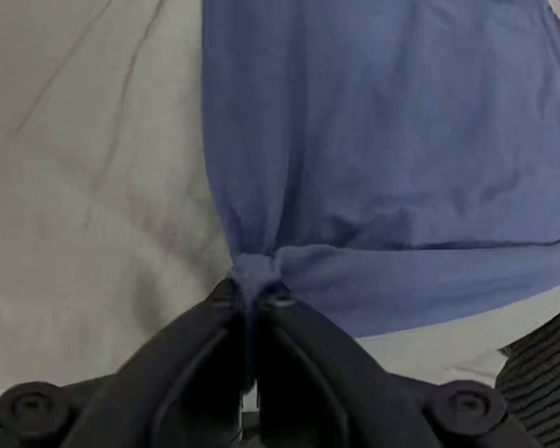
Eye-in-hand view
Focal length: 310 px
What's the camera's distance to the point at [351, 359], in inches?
Maybe 2.9 in.
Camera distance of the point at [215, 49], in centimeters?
Estimated at 14.4 cm.
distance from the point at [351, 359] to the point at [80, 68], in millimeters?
I get 167 mm.
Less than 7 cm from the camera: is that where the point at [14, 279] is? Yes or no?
no
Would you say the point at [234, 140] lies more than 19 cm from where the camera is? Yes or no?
no
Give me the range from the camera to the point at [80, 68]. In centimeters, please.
About 12.0 cm.
